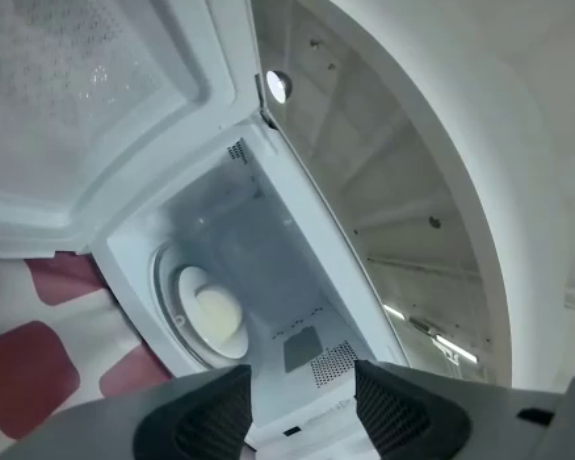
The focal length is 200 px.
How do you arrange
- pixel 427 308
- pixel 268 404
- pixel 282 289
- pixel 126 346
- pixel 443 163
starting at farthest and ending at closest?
pixel 427 308
pixel 443 163
pixel 282 289
pixel 268 404
pixel 126 346

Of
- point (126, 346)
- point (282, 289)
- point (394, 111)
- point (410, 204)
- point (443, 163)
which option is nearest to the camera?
point (126, 346)

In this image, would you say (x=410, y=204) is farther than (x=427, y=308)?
No

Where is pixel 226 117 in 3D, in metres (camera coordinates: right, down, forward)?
(-0.050, -0.093, 0.155)

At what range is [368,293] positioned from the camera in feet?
0.589

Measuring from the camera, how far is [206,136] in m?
0.160

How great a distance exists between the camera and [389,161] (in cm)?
327.0

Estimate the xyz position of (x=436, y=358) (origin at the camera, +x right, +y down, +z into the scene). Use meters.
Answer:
(3.806, 3.128, 3.591)

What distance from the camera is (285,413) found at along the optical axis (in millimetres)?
175

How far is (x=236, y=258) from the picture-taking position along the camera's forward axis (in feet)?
1.410

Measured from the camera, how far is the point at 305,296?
42.8cm

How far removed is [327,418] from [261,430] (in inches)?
3.33

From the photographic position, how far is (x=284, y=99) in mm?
2863

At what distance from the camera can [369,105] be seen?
298.5 centimetres

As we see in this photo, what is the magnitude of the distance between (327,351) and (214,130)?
304 millimetres

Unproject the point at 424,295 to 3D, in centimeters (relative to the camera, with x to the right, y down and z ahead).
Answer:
(322.6, 143.6, 387.8)

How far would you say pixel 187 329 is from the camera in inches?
7.98

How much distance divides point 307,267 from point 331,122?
15.213 feet

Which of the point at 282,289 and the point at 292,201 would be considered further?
the point at 282,289

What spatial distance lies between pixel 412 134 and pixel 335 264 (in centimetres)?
327.6

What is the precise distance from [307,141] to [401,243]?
3790 millimetres

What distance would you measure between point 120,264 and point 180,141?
0.139 meters

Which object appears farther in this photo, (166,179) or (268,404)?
(268,404)
